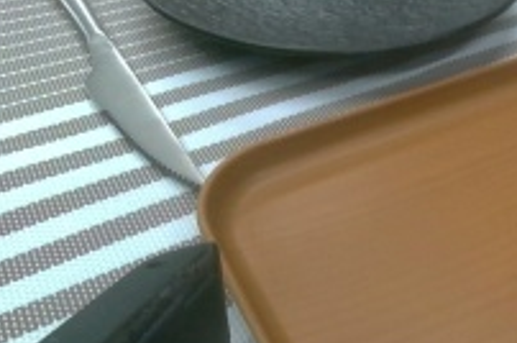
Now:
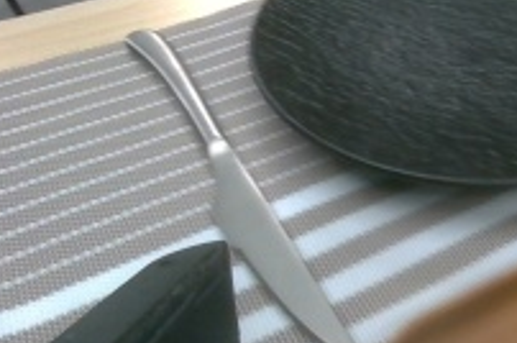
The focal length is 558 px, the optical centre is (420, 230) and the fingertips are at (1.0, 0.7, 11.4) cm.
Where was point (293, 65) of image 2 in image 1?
out of view
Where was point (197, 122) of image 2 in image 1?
[81, 25]
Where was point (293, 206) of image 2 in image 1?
[163, 86]
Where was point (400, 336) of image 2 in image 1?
[231, 158]
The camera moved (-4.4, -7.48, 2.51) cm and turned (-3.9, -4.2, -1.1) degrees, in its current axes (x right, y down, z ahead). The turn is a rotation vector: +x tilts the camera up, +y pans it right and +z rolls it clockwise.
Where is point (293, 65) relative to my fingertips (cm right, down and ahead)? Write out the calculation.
In image 1: out of view, so can't triangulate
Estimated depth: about 25.8 cm
Right of the camera = (x - centre x) * depth / focal length = (293 - 420) * 25.8 / 558 = -5.9 cm
Down from the camera = (y - centre y) * depth / focal length = (65 - 230) * 25.8 / 558 = -7.6 cm
From the fingertips = (right, down, depth) - fingertips = (-5.9, -7.6, 25.8) - (1.0, 0.7, 11.4) = (-6.9, -8.3, 14.4) cm
Between the fingers? no
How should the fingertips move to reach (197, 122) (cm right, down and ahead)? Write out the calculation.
In image 1: (81, 25)
Lens distortion: small
Corrected for the turn = (81, 25) rotated by (3.9, 4.2, 1.1) degrees = (131, -16)
Disparity in y = -16 - 122 = -138 px
Pixels from centre = -16 - 230 = -246 px
Depth = (focal length * move down - pixels from centre * move ahead) / disparity = (558 * (-7.48) - (-246) * 2.51) / (-138) = (-4173.84 - (-617.46)) / (-138) = -3556.38 / (-138) = 25.8 cm
Right of the camera = (x - centre x) * depth / focal length = (197 - 420) * 25.8 / 558 = -10.3 cm
Down from the camera = (y - centre y) * depth / focal length = (122 - 230) * 25.8 / 558 = -5.0 cm
From the fingertips = (right, down, depth) - fingertips = (-10.3, -5.0, 25.8) - (1.0, 0.7, 11.4) = (-11.3, -5.7, 14.4) cm
Between the fingers? no
